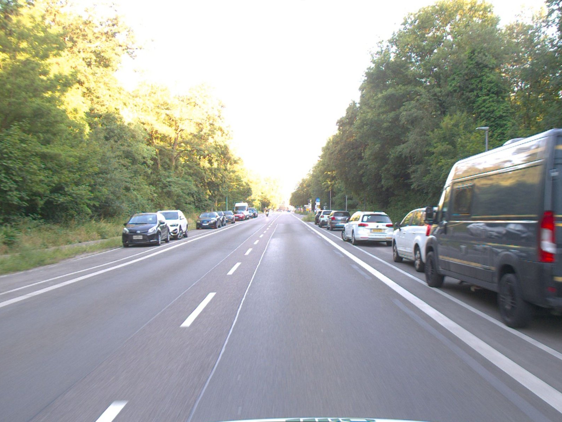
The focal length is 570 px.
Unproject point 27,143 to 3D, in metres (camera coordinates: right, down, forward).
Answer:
(-11.94, -3.03, 27.14)

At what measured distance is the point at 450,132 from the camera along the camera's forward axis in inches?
1310

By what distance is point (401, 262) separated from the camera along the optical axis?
1721 centimetres

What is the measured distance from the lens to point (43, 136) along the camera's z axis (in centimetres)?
3209

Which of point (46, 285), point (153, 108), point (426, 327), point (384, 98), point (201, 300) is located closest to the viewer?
point (426, 327)

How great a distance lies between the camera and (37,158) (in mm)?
26546

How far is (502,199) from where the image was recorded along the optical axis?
807 centimetres

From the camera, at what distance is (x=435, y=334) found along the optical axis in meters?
7.00

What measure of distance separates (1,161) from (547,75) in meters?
23.1

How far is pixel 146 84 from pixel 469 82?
4131cm

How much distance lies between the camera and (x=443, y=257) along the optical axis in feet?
35.7

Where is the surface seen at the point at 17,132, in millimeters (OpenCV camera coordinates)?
(-11898, -3397, 26004)

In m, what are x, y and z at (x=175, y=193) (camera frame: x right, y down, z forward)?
(-13.10, -2.11, 70.94)

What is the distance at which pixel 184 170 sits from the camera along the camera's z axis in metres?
75.8

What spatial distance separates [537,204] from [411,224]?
8.85 metres

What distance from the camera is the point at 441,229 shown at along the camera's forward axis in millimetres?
11143

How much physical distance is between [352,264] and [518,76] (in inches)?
534

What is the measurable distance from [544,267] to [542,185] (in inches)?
38.5

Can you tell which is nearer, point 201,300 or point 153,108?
point 201,300

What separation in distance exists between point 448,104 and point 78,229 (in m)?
28.2

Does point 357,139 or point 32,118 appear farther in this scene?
point 357,139

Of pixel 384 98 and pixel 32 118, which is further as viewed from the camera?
pixel 384 98

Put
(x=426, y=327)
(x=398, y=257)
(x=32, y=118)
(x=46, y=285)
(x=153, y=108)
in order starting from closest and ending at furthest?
1. (x=426, y=327)
2. (x=46, y=285)
3. (x=398, y=257)
4. (x=32, y=118)
5. (x=153, y=108)
